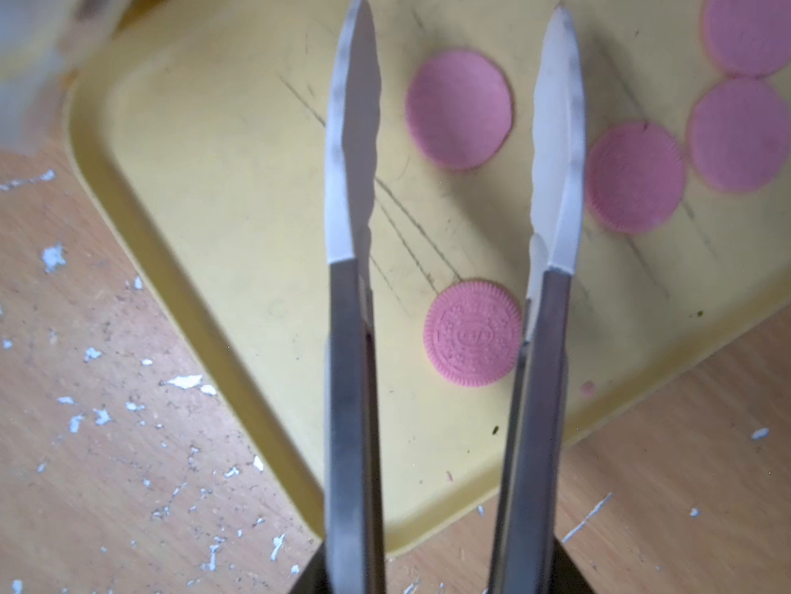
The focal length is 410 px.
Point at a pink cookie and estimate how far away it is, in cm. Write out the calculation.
Location: (459, 104)
Edge pixels: (413, 80), (505, 139)
Size in pixels = √((505 − 413)² + (139 − 80)²) = 109 px
Physical size ≈ 4.3 cm
Depth = focal length × physical size / size in pixels = 410 × 4.3 / 109 = 16.2 cm
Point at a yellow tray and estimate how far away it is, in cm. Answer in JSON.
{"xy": [197, 102], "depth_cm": 16.3}
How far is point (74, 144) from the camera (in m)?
0.155
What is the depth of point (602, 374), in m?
0.176
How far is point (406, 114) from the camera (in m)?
0.165
